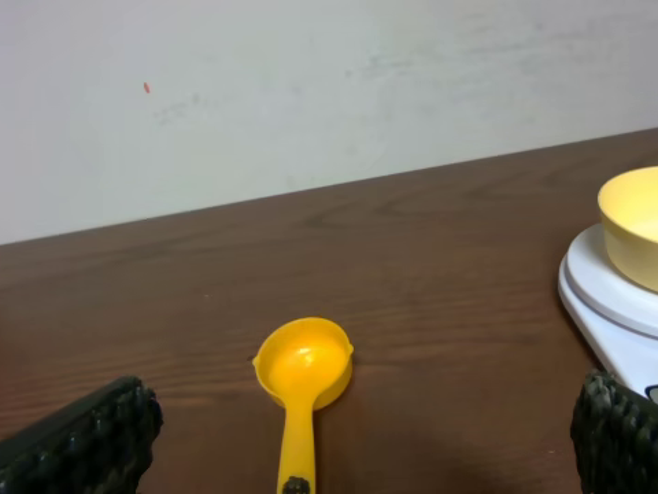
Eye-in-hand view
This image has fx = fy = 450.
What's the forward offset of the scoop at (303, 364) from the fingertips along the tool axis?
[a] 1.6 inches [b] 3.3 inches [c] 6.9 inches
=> [c] 6.9 inches
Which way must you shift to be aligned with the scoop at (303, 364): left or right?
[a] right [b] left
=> [b] left
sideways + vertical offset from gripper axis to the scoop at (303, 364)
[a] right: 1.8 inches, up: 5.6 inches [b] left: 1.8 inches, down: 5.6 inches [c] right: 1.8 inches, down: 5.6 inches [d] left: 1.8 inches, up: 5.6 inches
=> [b] left: 1.8 inches, down: 5.6 inches
